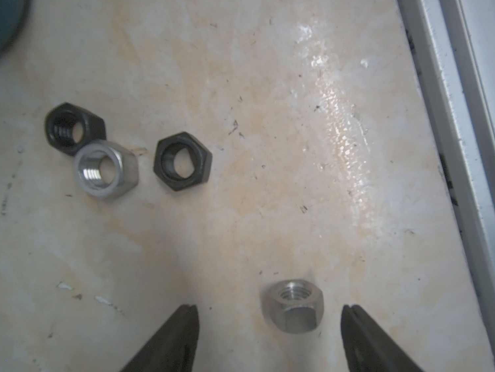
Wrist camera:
the black nut near (182,161) left-right offset relative to the gripper	4 cm to the left
the black nut near (182,161) offset from the jaw tips along pointing direction	4 cm
the silver nut near (293,307) horizontal side vs hand	Right
